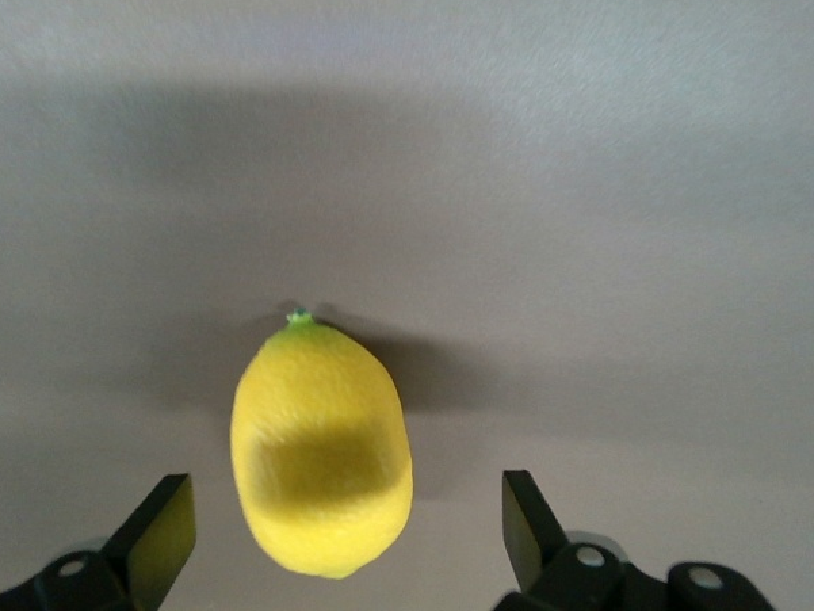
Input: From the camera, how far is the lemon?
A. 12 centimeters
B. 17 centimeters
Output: B. 17 centimeters
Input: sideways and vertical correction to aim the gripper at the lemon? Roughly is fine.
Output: 1 centimeter to the left, 1 centimeter up.
